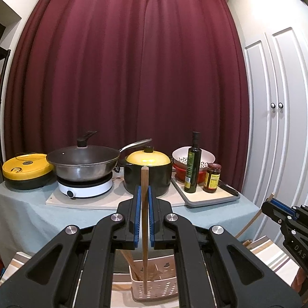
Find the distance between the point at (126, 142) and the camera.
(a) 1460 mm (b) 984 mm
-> b
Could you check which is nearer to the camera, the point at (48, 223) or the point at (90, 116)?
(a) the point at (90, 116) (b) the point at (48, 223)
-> b
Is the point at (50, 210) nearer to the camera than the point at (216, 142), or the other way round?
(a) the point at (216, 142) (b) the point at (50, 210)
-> b
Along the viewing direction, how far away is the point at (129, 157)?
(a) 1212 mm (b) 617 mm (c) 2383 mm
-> b
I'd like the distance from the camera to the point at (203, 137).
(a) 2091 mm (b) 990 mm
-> b
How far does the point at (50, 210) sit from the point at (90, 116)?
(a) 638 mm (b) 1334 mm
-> a
